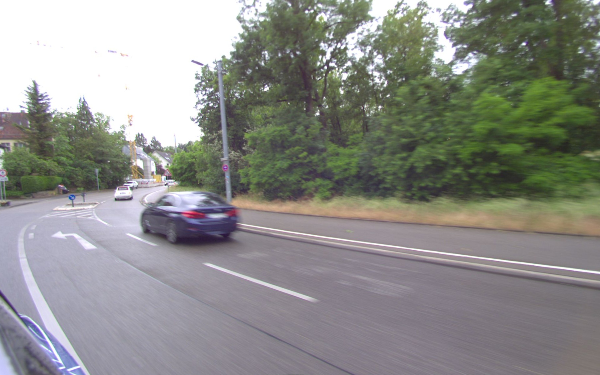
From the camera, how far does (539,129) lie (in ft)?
36.5

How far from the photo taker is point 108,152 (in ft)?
188

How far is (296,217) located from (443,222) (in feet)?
18.6

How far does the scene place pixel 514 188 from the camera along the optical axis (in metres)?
11.9

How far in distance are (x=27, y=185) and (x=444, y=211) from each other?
46480 millimetres

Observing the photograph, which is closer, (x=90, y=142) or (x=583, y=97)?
(x=583, y=97)

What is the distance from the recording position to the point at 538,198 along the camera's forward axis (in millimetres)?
11419

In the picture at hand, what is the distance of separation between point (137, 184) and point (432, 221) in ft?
242

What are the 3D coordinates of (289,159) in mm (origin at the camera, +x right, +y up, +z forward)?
(-399, 1634, 19750)

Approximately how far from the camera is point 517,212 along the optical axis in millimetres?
8430

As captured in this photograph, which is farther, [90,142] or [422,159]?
[90,142]

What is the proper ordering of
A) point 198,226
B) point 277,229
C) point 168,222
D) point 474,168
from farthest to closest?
point 474,168
point 277,229
point 168,222
point 198,226

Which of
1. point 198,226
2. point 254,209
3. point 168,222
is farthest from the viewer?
point 168,222

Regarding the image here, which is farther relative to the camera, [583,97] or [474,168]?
[583,97]

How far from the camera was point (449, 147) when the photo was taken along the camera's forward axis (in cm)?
1191

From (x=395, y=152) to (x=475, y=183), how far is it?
4.24 m

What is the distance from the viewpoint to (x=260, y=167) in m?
20.8

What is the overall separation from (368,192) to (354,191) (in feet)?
2.78

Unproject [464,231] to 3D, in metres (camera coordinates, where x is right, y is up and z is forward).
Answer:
(4.54, -1.17, 8.36)

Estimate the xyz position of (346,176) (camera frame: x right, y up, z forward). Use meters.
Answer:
(3.14, 0.61, 19.18)

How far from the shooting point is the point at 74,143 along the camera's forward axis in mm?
58383

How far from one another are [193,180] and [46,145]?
26.1 meters

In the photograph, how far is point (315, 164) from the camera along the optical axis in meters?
20.3
